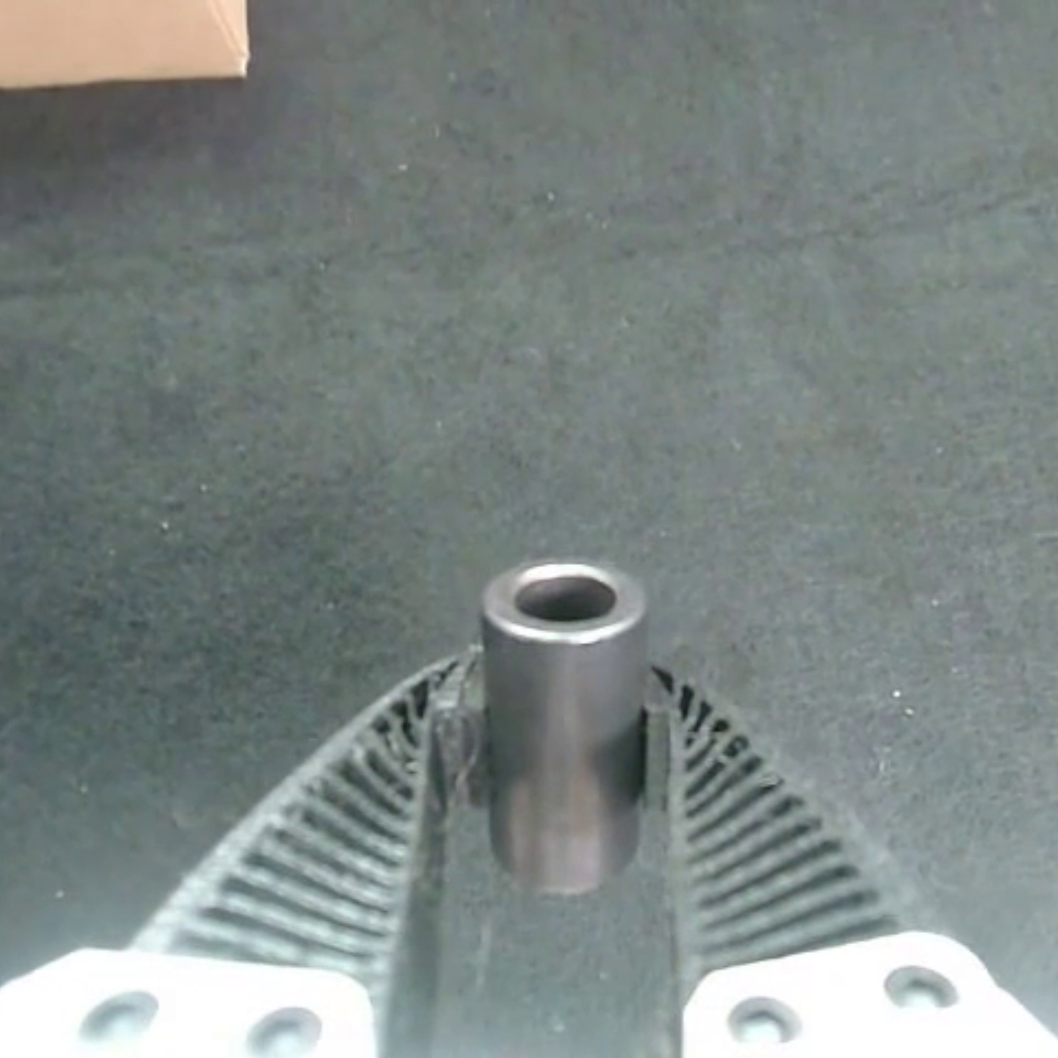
(1) I'm about to grab the upright sleeve. How wide is it? A rough figure will do.
Solution: 2 centimeters
(2) Can u tell how long the upright sleeve is
A rough figure will do.
Solution: 4 centimeters
